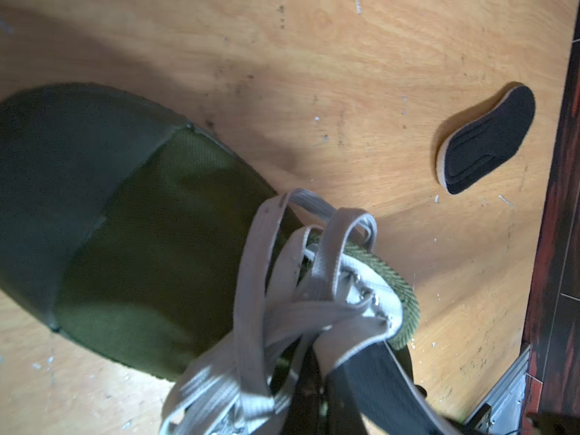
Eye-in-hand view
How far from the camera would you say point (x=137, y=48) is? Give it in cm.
~12.2 centimetres
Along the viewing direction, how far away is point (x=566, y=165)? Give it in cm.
~41.0 centimetres
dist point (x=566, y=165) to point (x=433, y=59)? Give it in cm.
~44.4 centimetres
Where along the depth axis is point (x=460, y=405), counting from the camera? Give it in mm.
~391 millimetres
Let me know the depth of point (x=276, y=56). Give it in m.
~0.149 metres
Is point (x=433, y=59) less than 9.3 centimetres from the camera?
nope
